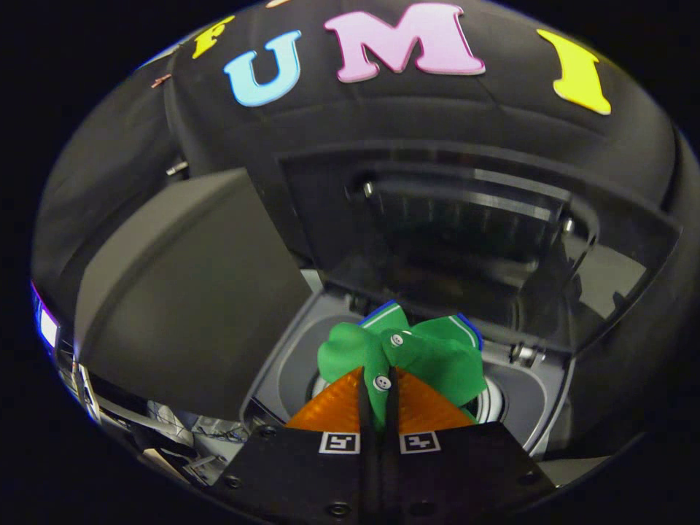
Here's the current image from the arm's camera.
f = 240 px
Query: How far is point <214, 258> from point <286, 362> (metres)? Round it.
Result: 0.19
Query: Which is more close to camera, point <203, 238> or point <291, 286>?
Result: point <203, 238>
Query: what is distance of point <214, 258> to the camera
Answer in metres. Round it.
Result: 0.25
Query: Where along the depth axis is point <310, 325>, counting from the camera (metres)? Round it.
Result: 0.34
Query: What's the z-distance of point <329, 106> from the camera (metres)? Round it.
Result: 0.54
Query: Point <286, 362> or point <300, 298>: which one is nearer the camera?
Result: point <286, 362>
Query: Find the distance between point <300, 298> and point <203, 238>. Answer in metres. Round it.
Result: 0.23
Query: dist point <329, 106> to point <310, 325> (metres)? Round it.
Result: 0.66
